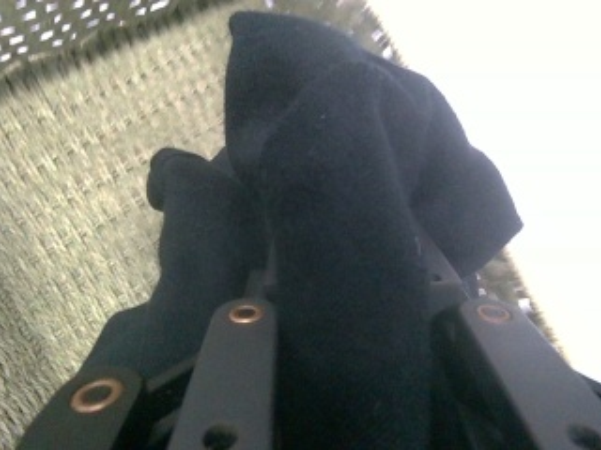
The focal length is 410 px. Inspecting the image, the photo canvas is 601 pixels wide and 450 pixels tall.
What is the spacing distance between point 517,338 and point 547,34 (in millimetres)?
390

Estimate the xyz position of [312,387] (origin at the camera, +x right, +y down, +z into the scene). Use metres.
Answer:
(0.002, 0.029, 0.073)

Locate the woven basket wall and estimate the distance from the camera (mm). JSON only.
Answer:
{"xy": [30, 205], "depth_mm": 260}

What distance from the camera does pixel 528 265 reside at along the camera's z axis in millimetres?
337

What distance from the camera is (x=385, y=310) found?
0.237 ft

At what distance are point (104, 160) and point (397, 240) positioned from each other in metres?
0.247

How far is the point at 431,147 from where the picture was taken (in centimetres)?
12.6

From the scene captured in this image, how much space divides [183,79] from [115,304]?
158mm

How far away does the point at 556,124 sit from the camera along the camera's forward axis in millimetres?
351

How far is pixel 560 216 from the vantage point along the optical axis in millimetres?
346

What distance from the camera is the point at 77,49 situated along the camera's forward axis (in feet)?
0.879

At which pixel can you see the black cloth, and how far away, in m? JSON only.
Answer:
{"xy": [350, 244], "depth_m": 0.075}

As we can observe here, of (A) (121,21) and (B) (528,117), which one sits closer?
(A) (121,21)

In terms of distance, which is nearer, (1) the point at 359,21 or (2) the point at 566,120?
(1) the point at 359,21

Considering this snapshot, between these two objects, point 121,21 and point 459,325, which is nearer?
point 459,325

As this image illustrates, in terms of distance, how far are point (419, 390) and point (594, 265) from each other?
0.368 metres

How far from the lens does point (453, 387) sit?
0.070 metres

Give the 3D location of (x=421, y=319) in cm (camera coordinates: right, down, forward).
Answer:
(2.2, 1.7, 7.3)

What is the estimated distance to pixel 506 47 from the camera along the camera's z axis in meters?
0.344
